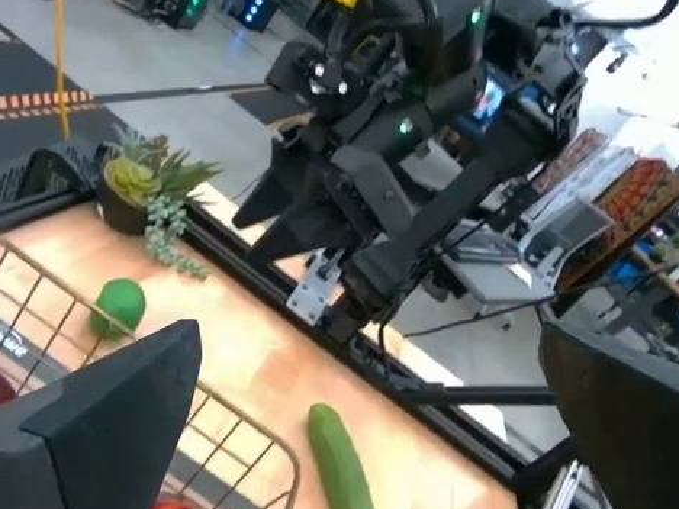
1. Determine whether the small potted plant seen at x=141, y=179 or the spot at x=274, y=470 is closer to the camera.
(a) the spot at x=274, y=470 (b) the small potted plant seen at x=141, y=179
(a)
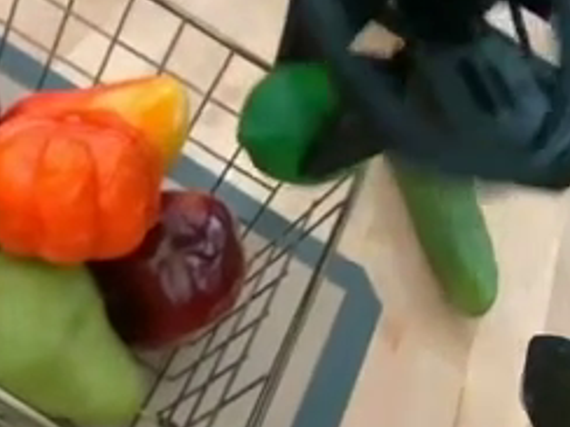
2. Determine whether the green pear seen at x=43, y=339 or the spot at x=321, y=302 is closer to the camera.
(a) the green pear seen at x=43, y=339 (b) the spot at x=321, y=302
(a)
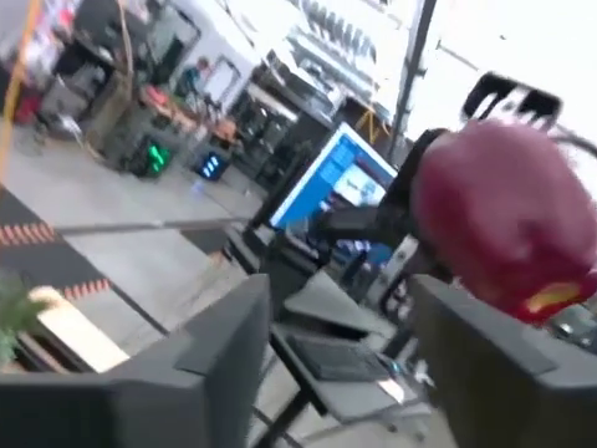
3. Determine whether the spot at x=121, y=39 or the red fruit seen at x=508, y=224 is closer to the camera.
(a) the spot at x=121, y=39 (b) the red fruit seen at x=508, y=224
(b)
